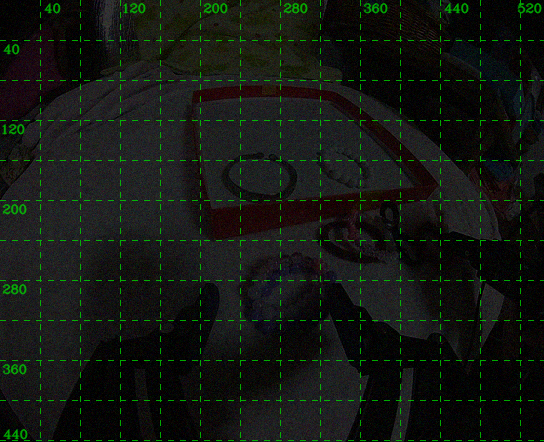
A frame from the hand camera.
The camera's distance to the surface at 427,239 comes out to 18 cm.
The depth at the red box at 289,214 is 15 cm.
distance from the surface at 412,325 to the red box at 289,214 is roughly 13 cm
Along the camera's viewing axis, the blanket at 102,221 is 14 cm out.
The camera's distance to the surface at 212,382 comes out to 9 cm.
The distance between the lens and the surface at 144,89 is 32 cm.
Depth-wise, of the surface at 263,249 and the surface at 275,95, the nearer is the surface at 263,249.
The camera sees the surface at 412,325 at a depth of 13 cm.
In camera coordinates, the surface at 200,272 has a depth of 13 cm.
